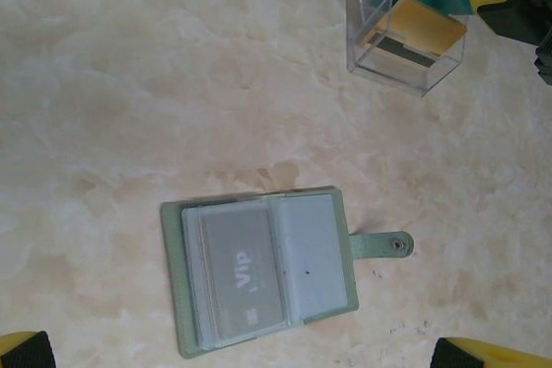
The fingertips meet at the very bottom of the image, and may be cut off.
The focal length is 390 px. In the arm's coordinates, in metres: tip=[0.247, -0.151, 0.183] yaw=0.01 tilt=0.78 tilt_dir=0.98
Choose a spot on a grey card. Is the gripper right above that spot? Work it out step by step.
Grey card: pixel (241, 278)
Going straight down, the gripper lands at: (106, 305)
Error right in the image ≈ 0.090 m
Error up in the image ≈ 0.017 m
Image right, in the arm's axes = (cos(yaw), sin(yaw)) = (cos(0.01), sin(0.01)) = (1.000, 0.010)
Image up, in the arm's axes = (-sin(yaw), cos(yaw)) = (-0.010, 1.000)
Move = error right × image right + error up × image up = 0.090 × (1.000, 0.010) + 0.017 × (-0.010, 1.000) = (0.090, 0.018) m
Goal = tip + move = (0.247, -0.151) + (0.090, 0.018) = (0.337, -0.133) m
Distance to move = √(0.090² + 0.018²) = 0.092 m
Lined up (within 0.02 m)? 0.092 ≥ 0.02, so no
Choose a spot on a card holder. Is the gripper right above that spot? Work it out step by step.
Card holder: pixel (265, 268)
Going straight down, the gripper lands at: (106, 305)
Error right in the image ≈ 0.109 m
Error up in the image ≈ 0.025 m
Image right, in the arm's axes = (cos(yaw), sin(yaw)) = (cos(0.01), sin(0.01)) = (1.000, 0.010)
Image up, in the arm's axes = (-sin(yaw), cos(yaw)) = (-0.010, 1.000)
Move = error right × image right + error up × image up = 0.109 × (1.000, 0.010) + 0.025 × (-0.010, 1.000) = (0.109, 0.026) m
Goal = tip + move = (0.247, -0.151) + (0.109, 0.026) = (0.356, -0.125) m
Distance to move = √(0.109² + 0.026²) = 0.112 m
Lined up (within 0.02 m)? 0.112 ≥ 0.02, so no
